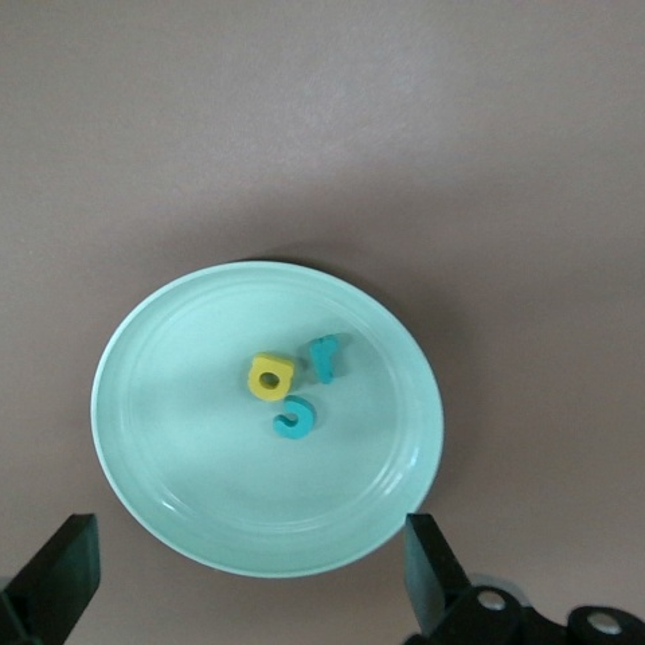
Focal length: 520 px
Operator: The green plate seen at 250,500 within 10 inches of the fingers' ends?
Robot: Yes.
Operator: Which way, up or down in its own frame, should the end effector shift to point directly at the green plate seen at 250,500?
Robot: Down.
